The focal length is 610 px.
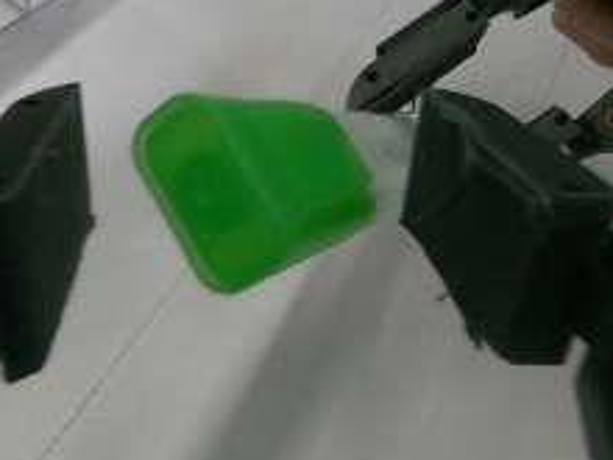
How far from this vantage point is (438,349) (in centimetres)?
22.0

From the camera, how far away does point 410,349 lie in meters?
0.215

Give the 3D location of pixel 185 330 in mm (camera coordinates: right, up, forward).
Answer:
(-38, -31, 187)

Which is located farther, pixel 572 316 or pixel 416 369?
pixel 416 369

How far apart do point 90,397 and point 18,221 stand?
4.31 inches

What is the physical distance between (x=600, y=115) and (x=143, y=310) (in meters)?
0.133

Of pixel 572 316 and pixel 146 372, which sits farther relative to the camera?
pixel 146 372

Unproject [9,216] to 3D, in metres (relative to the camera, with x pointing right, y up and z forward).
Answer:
(-0.037, 0.002, 0.071)

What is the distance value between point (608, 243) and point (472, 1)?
0.088 m

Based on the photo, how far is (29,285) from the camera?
7.7cm

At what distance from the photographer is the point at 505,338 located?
9.1cm

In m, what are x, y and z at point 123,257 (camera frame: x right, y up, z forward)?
(-0.060, -0.009, 0.192)

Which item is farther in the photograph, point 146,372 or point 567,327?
point 146,372

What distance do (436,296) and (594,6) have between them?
4.24 inches

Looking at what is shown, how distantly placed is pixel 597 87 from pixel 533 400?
19.3 cm

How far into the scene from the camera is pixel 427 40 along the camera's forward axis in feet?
0.499

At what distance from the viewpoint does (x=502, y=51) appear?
32.9 centimetres

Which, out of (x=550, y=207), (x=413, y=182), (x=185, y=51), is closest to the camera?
(x=550, y=207)

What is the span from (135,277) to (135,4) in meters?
0.132

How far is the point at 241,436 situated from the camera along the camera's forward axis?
0.586 ft

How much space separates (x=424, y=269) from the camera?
235mm

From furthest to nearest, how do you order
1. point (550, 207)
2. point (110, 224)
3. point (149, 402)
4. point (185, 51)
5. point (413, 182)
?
point (185, 51), point (110, 224), point (149, 402), point (413, 182), point (550, 207)

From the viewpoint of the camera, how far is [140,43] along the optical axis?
24.2 centimetres
